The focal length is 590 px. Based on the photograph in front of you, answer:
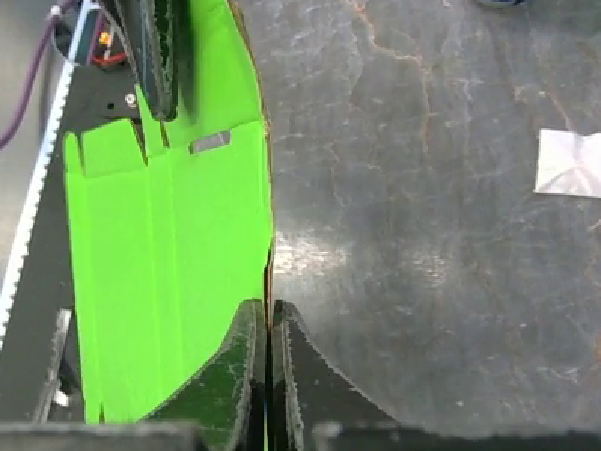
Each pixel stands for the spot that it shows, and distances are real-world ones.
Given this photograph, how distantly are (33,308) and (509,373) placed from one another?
0.341m

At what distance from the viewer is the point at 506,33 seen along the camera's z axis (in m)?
0.434

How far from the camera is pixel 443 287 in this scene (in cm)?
38.7

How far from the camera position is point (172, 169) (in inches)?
7.63

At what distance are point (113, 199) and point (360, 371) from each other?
209mm

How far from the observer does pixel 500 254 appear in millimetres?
387

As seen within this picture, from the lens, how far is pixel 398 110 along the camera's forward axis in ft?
1.419

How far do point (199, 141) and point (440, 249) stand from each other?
0.258 meters

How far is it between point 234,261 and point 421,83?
31.6 cm

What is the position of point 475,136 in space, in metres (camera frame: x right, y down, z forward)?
(0.121, -0.061, 0.415)

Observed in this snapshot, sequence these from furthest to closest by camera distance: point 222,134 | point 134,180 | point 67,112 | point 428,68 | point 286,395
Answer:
point 67,112, point 428,68, point 134,180, point 222,134, point 286,395

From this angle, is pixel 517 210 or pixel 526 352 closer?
pixel 526 352

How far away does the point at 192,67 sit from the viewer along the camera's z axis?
0.164 metres

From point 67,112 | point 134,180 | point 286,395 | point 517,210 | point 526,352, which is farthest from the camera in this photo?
point 67,112

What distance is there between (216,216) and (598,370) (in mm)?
288

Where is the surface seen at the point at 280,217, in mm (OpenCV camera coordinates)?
(-14, -5, 425)

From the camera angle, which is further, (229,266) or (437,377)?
(437,377)

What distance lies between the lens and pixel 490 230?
15.46 inches

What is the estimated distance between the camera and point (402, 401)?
370 millimetres

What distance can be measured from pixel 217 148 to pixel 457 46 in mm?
328

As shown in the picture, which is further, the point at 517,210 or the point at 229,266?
the point at 517,210

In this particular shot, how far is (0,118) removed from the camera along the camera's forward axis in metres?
0.505

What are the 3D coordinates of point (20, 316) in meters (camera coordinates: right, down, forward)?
(-0.214, 0.069, 0.438)
